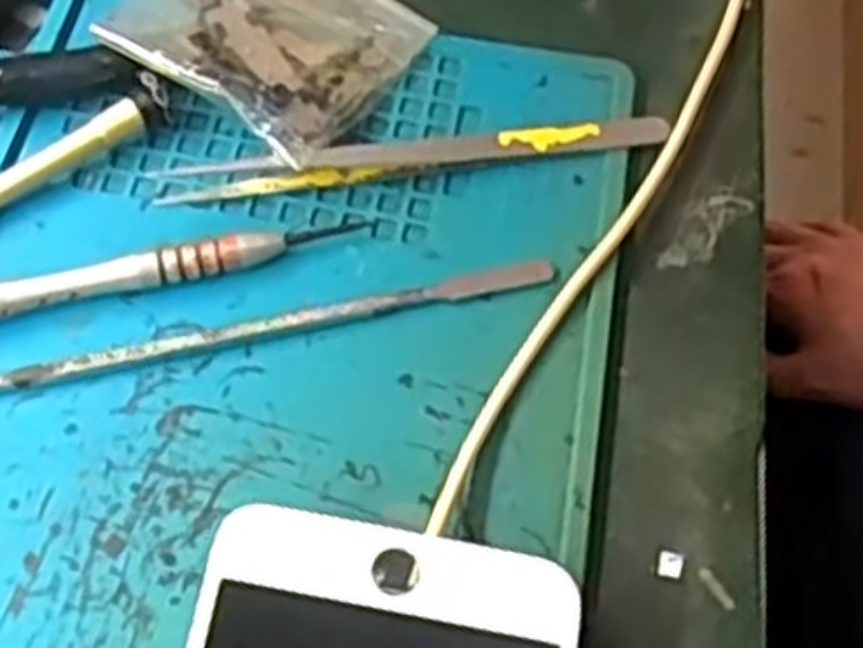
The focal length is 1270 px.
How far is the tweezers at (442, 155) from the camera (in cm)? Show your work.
Opposite edges: (159, 192), (666, 126)
Actual span parallel to the image plane: about 13.3 cm
Span in pixels = sqrt((666 - 159)^2 + (192 - 126)^2) = 511 px
Depth = focal length * actual span / span in pixels = 1270 * 13.3 / 511 = 33.1 cm
